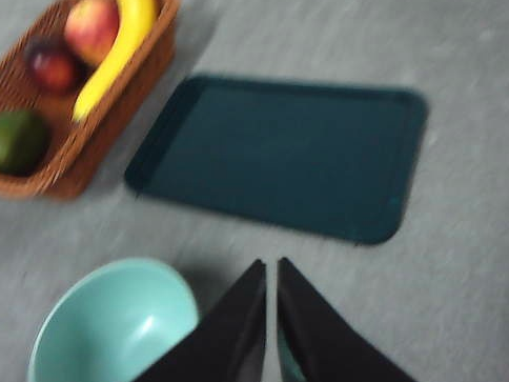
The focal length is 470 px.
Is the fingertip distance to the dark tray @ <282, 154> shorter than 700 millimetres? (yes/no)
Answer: yes
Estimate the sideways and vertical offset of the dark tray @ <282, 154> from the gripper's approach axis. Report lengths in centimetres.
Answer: 1.2 to the right / 8.0 down
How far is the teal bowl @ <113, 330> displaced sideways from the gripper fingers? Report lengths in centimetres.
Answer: 11.9 to the left
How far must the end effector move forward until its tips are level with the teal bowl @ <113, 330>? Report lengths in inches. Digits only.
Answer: 7.3
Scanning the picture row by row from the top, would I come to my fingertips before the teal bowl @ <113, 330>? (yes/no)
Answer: yes
